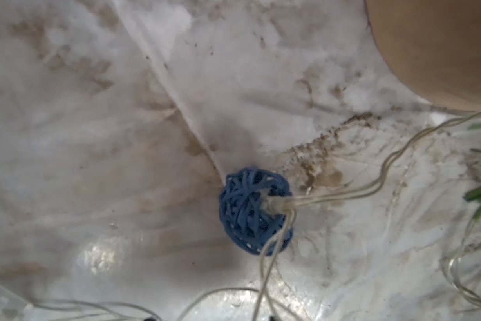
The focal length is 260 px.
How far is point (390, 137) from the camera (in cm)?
11.3
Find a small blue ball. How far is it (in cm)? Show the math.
Location: (251, 225)
Edge pixels: (219, 199), (283, 220)
Span in the image = sqrt((283 - 219)^2 + (220 - 199)^2) = 67 px
True span ≈ 2.8 cm
Distance = focal length * true span / span in the image = 260 * 2.8 / 67 = 10.9 cm
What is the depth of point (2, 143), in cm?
10.0
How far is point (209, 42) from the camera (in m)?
0.100
